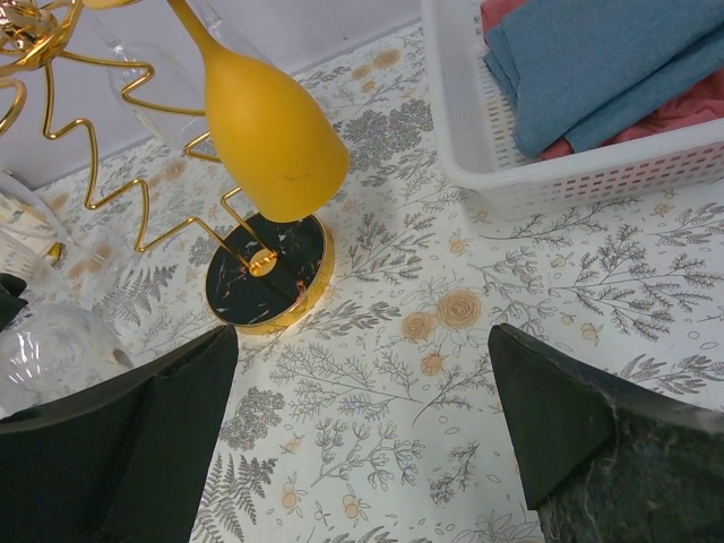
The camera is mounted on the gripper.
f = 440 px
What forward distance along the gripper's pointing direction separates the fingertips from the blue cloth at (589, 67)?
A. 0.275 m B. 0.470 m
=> A. 0.275 m
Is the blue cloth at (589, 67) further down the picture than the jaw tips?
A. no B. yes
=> A. no
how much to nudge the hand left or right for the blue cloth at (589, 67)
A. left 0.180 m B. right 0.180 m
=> B. right 0.180 m
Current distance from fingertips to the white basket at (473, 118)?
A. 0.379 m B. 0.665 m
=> A. 0.379 m
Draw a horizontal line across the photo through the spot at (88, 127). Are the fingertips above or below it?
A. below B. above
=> A. below
